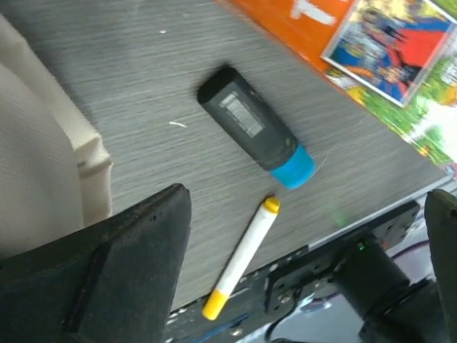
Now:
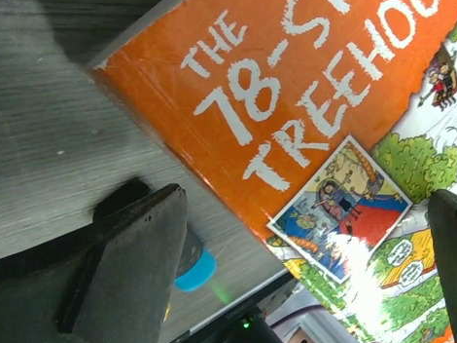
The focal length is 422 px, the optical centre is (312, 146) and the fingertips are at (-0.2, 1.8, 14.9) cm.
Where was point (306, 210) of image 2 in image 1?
[354, 40]
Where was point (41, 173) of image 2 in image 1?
[152, 49]
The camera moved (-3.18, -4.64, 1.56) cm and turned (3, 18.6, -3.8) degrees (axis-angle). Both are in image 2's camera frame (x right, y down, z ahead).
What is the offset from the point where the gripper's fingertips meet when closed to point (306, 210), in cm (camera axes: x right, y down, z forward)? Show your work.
In image 1: (354, 40)
Lens distortion: small
Without the rotation = (354, 40) rotated by (-3, -18.6, 3.8) degrees = (222, 60)
Shift in y = 60 − 210 = -150 px
Pixels from centre = 60 − 146 = -86 px
Depth = (focal length × move down − pixels from centre × move ahead) ÷ shift = (422 × (-4.64) − (-86) × 1.56) ÷ (-150) = (-1958.08 − (-134.16)) ÷ (-150) = -1823.92 ÷ (-150) = 12.2 cm
Right of the camera = (x − centre x) × depth ÷ focal length = (306 − 312) × 12.2 ÷ 422 = -0.2 cm
Down from the camera = (y − centre y) × depth ÷ focal length = (210 − 146) × 12.2 ÷ 422 = 1.9 cm
From the fingertips = (right, down, depth) − fingertips = (-0.2, 1.9, 12.2) − (-0.2, 1.8, 14.9) = (0.0, 0.1, -2.7) cm
If I closed now, would that point be between the fingertips? no
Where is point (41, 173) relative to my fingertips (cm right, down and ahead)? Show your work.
In image 1: (152, 49)
Lens distortion: small
Without the rotation = (152, 49) rotated by (-3, -18.6, 3.8) degrees = (-22, 37)
Shift in y = 37 − 173 = -136 px
Pixels from centre = 37 − 146 = -109 px
Depth = (focal length × move down − pixels from centre × move ahead) ÷ shift = (422 × (-4.64) − (-109) × 1.56) ÷ (-136) = (-1958.08 − (-170.04)) ÷ (-136) = -1788.04 ÷ (-136) = 13.1 cm
Right of the camera = (x − centre x) × depth ÷ focal length = (41 − 312) × 13.1 ÷ 422 = -8.4 cm
Down from the camera = (y − centre y) × depth ÷ focal length = (173 − 146) × 13.1 ÷ 422 = 0.8 cm
From the fingertips = (right, down, depth) − fingertips = (-8.4, 0.8, 13.1) − (-0.2, 1.8, 14.9) = (-8.2, -1.0, -1.8) cm
If I closed now, would that point be between the fingertips? no
